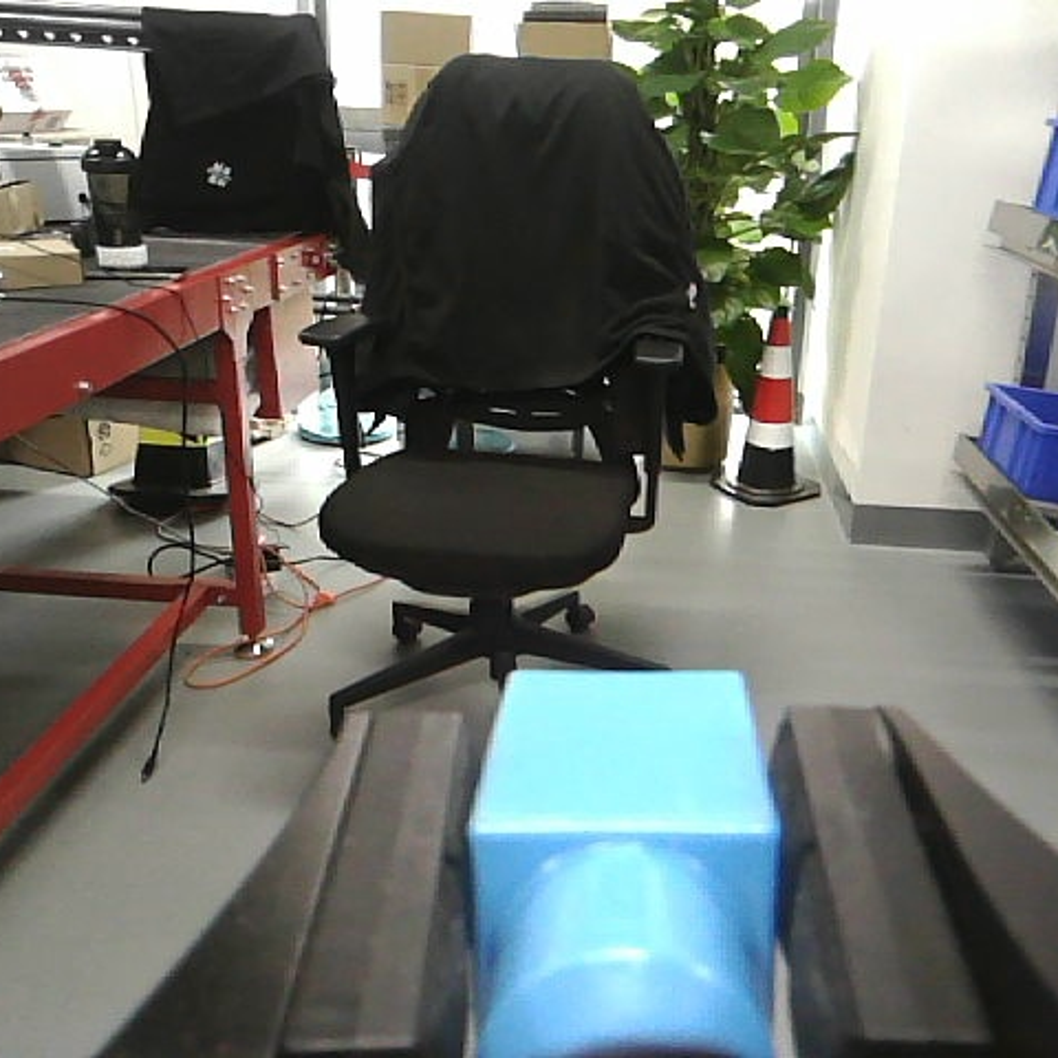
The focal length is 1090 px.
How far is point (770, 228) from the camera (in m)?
2.920
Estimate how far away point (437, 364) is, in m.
1.958
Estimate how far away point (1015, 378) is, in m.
2.486
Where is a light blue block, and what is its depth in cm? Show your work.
Pixel: (624, 772)
Edge pixels: (470, 864), (779, 864)
Size in the image = 779 - 470 = 309 px
Real size ≈ 2.6 cm
Distance = focal length · real size / size in the image = 1090 · 2.6 / 309 = 9.2 cm
